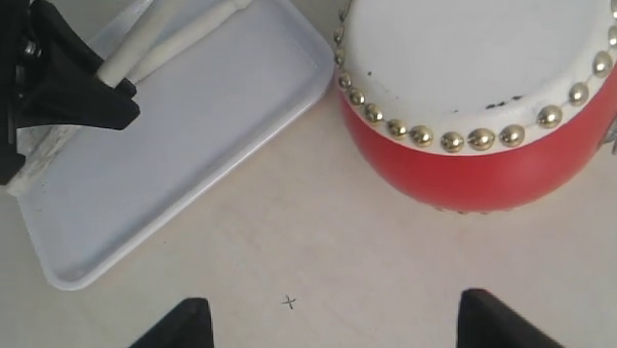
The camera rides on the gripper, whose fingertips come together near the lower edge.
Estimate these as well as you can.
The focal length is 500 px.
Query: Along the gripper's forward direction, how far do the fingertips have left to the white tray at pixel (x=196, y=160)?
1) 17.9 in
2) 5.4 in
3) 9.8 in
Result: 3)
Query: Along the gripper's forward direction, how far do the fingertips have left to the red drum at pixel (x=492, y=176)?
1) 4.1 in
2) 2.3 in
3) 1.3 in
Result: 1)
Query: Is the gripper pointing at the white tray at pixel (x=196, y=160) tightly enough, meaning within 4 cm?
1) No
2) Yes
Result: 1)
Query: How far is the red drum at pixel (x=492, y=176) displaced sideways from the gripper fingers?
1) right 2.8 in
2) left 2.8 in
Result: 1)
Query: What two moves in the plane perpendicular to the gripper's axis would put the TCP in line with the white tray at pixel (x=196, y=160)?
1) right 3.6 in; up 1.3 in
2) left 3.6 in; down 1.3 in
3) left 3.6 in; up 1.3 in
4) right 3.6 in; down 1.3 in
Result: 2)
